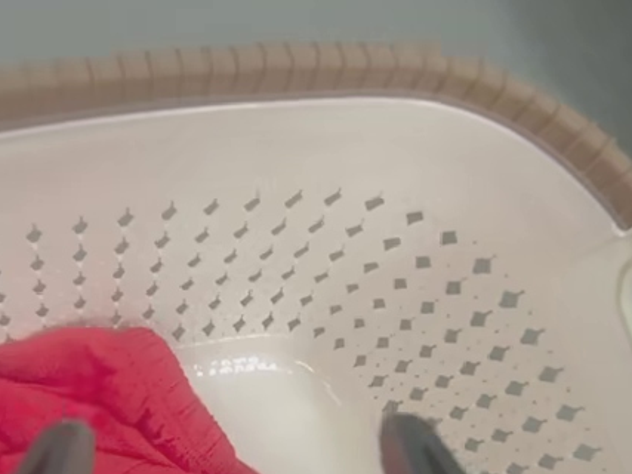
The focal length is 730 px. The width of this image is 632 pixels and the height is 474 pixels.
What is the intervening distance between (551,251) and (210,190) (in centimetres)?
9.9

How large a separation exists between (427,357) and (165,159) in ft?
0.37

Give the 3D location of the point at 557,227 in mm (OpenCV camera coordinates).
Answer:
(65, -2, 203)

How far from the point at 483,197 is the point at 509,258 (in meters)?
0.02

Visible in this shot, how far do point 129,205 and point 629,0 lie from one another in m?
0.40

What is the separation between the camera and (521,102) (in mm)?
198

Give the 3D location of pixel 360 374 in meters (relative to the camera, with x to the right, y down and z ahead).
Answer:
(0.018, 0.053, 0.282)

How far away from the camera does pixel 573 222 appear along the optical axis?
199 millimetres

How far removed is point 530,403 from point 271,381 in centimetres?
11.4

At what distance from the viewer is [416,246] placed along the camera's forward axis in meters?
0.24

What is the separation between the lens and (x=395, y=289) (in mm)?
252

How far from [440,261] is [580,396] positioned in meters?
0.06

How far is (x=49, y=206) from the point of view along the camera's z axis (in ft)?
0.67

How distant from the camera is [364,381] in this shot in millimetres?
281

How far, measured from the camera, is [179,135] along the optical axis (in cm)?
20.3

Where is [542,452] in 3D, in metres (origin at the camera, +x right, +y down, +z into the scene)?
(0.069, 0.065, 0.216)

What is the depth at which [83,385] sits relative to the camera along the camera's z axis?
0.23 meters

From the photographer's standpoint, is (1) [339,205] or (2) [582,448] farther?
(1) [339,205]

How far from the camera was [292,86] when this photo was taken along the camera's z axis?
202 mm
